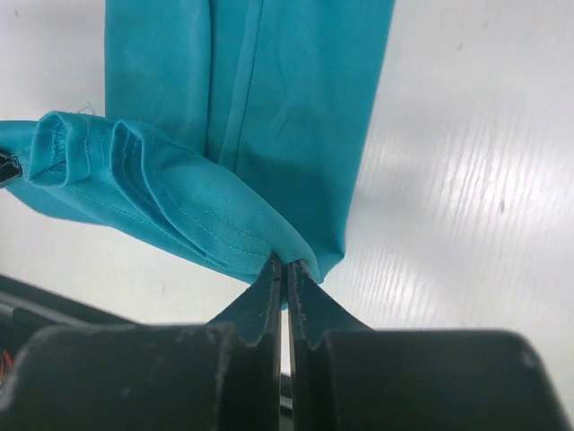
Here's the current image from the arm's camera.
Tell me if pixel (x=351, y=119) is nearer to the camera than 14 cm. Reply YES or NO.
NO.
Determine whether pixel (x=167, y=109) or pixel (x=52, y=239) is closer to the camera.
pixel (x=167, y=109)
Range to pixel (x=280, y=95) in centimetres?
24.8
